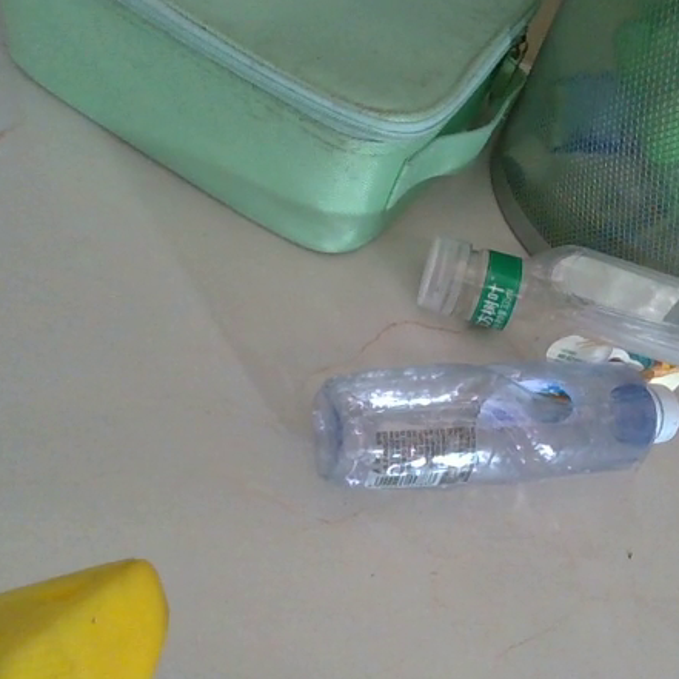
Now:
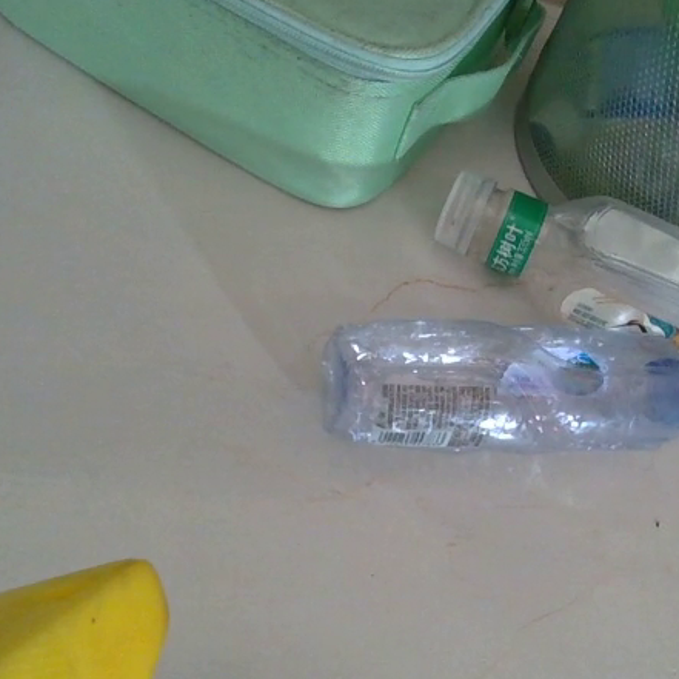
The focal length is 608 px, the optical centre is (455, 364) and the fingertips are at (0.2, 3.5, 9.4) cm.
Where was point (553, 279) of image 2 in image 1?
[537, 329]
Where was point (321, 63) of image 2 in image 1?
[320, 124]
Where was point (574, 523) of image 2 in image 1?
[553, 551]
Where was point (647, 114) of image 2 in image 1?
[601, 149]
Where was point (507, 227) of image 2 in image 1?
[489, 287]
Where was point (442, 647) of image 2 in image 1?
[425, 672]
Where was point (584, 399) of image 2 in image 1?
[557, 426]
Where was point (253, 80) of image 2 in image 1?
[257, 138]
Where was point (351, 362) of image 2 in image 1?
[346, 413]
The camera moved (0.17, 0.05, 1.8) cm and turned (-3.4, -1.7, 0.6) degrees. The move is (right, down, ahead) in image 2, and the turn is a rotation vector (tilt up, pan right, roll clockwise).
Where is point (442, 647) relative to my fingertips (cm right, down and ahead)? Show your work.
Match in image 1: (425, 672)
Lens distortion: small
Corrected for the turn = (425, 672) rotated by (3.4, 1.7, -0.6) degrees = (447, 628)
Disparity in y = 628 − 647 = -19 px
Pixels from centre = 628 − 364 = 264 px
Depth = (focal length × move down − pixels from centre × move ahead) / disparity = (608 × 0.05 − 264 × 1.8) / (-19) = (30.4 − 475.2) / (-19) = -444.8 / (-19) = 23.4 cm
Right of the camera = (x − centre x) × depth / focal length = (442 − 455) × 23.4 / 608 = -0.5 cm
Down from the camera = (y − centre y) × depth / focal length = (647 − 364) × 23.4 / 608 = 10.9 cm
Offset = (right, down, depth) − fingertips = (-0.5, 10.9, 23.4) − (0.2, 3.5, 9.4) = (-0.7, 7.4, 14.0) cm
Between the fingers? no
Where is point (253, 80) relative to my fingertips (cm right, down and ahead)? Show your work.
Match in image 1: (257, 138)
Lens distortion: small
Corrected for the turn = (257, 138) rotated by (3.4, 1.7, -0.6) degrees = (270, 100)
Disparity in y = 100 − 80 = 20 px
Pixels from centre = 100 − 364 = -264 px
Depth = (focal length × move down − pixels from centre × move ahead) / disparity = (608 × 0.05 − (-264) × 1.8) / 20 = (30.4 − (-475.2)) / 20 = 505.6 / 20 = 25.3 cm
Right of the camera ≈ -8.5 cm
Down from the camera ≈ -11.9 cm
Offset = (right, down, depth) − fingertips = (-8.5, -11.9, 25.3) − (0.2, 3.5, 9.4) = (-8.7, -15.4, 15.9) cm
Between the fingers? no
